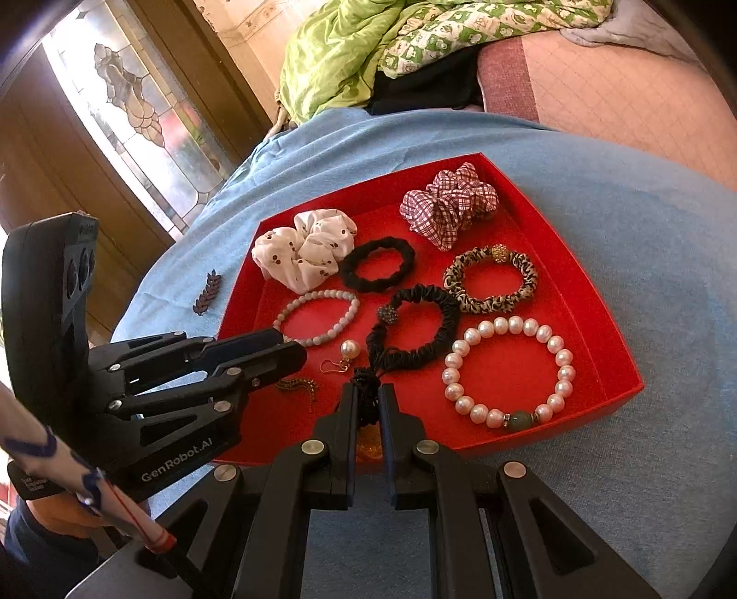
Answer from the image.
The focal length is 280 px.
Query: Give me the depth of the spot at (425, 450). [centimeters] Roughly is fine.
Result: Estimated at 7cm.
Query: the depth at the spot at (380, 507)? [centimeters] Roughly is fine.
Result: Estimated at 12cm.
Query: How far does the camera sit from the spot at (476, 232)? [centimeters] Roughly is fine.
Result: The depth is 20cm.
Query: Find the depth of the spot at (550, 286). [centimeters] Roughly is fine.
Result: About 15cm.
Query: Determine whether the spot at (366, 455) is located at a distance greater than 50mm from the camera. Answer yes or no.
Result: yes
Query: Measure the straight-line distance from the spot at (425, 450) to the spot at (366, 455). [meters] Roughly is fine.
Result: ~0.04m
